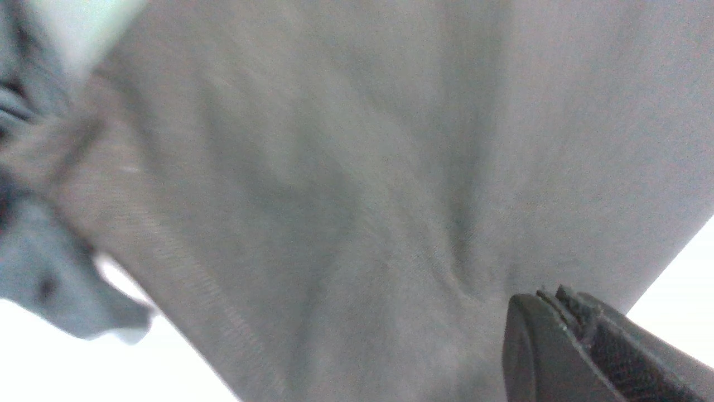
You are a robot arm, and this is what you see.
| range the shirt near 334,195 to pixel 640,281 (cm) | 14.3 |
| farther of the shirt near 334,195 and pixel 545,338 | shirt near 334,195 |
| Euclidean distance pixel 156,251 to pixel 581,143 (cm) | 20.8 |
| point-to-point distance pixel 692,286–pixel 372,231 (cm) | 14.2 |
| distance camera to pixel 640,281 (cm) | 22.3 |
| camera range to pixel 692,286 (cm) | 21.9 |
